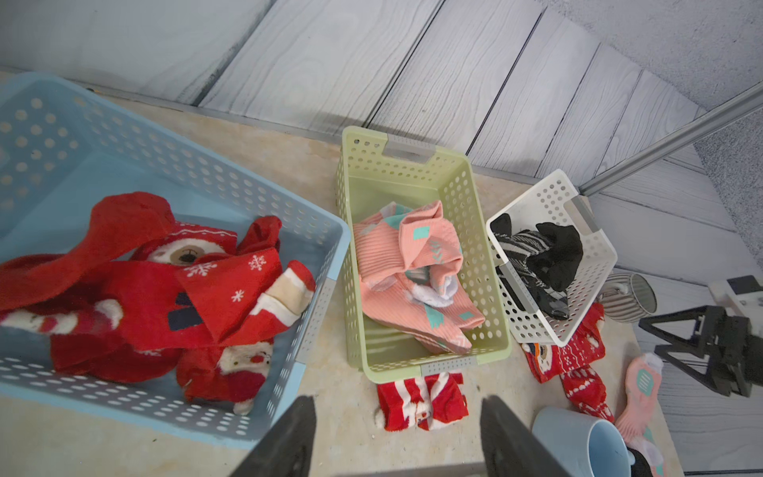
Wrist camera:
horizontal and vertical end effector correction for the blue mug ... 25.7 centimetres right and 28.4 centimetres down
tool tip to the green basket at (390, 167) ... 36.1 centimetres
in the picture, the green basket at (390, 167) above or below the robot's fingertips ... above
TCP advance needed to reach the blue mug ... 15.1 centimetres
